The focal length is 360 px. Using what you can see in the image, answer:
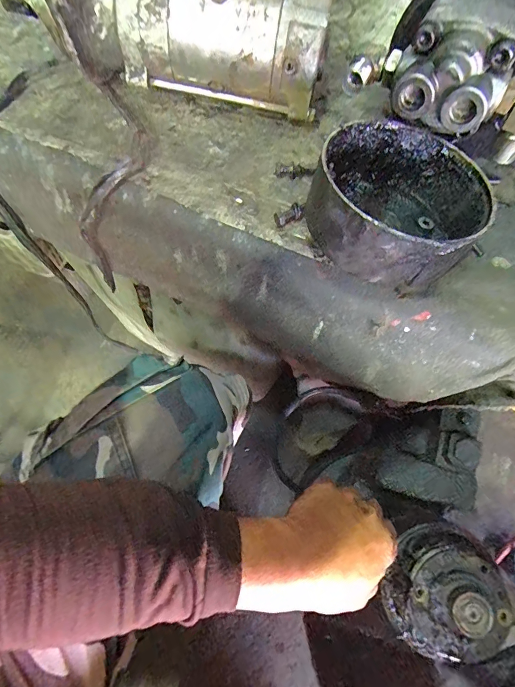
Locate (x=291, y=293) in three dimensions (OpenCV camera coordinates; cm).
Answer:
(2.6, -3.9, 27.7)

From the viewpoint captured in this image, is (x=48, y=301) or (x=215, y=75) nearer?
(x=215, y=75)

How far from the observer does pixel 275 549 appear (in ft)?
0.88

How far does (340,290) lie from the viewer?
25.9 centimetres

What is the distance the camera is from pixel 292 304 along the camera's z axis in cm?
28.4

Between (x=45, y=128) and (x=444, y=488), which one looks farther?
(x=444, y=488)

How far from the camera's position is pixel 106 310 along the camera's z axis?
2.794 ft

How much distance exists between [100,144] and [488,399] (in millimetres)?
393

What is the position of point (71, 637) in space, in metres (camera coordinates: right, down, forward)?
(-0.117, 0.185, 0.226)

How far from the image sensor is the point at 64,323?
0.83 meters

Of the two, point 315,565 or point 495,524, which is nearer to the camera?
point 315,565

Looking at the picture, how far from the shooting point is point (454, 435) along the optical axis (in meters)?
0.41

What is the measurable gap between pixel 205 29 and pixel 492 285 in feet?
0.94

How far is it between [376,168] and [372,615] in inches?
19.31

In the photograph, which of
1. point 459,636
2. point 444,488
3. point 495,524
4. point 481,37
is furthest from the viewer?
point 495,524

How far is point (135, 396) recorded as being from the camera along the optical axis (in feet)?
1.06

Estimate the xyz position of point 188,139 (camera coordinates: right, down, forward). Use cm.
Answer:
(-6.0, -17.7, 31.3)

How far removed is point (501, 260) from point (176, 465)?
0.30 m

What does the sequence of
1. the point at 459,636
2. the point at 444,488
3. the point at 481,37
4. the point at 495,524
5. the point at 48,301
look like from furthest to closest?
the point at 48,301
the point at 495,524
the point at 444,488
the point at 459,636
the point at 481,37

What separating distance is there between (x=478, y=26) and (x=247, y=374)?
0.46m

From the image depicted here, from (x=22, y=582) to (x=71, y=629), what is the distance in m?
0.04

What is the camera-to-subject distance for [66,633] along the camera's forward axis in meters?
0.22

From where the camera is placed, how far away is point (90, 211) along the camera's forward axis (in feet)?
0.99
